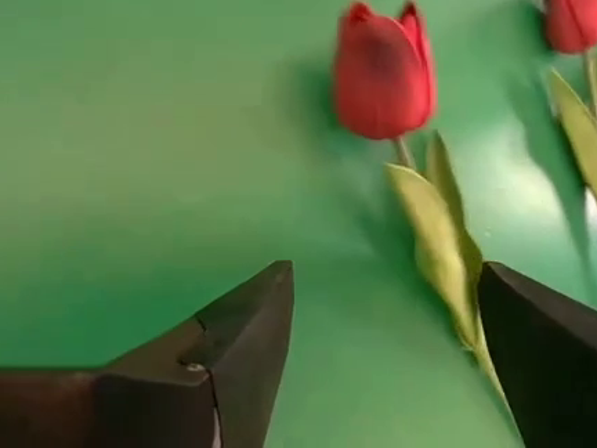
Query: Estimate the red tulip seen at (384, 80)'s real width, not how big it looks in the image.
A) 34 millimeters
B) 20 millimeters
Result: A
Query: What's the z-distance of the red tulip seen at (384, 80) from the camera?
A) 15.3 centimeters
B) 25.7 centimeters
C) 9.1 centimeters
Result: A
